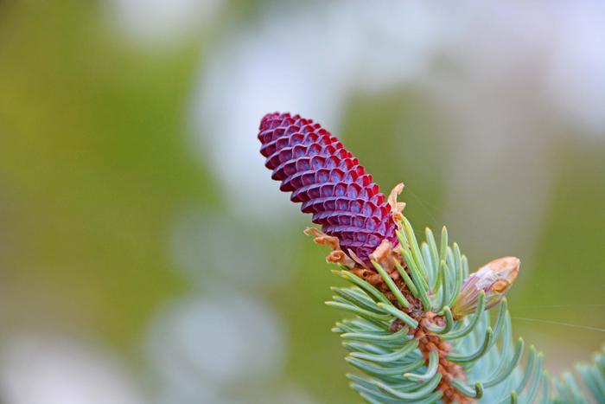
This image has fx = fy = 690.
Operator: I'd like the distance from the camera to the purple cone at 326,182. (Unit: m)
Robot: 0.152 metres
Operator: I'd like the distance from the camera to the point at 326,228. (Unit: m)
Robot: 0.158 metres
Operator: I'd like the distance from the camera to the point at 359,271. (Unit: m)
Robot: 0.158 metres
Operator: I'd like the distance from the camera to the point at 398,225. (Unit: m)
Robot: 0.161 metres
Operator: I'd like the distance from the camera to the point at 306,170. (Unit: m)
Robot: 0.152 metres
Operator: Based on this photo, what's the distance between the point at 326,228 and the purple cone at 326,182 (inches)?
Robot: 0.5 inches
